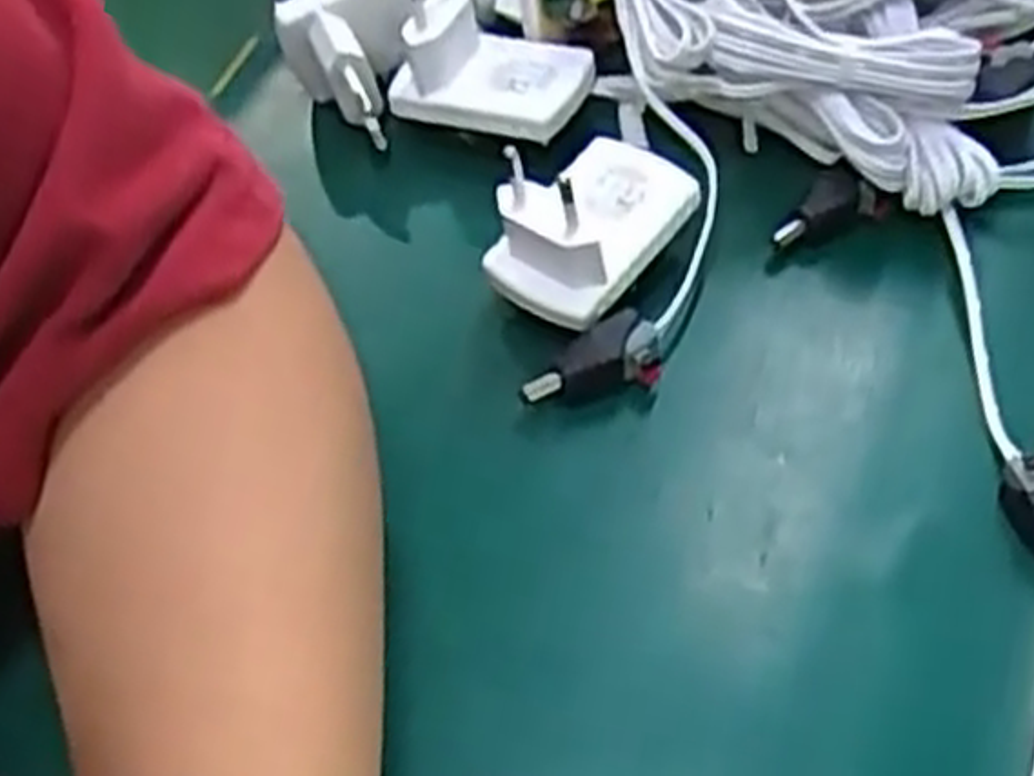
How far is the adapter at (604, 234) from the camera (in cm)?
37.4
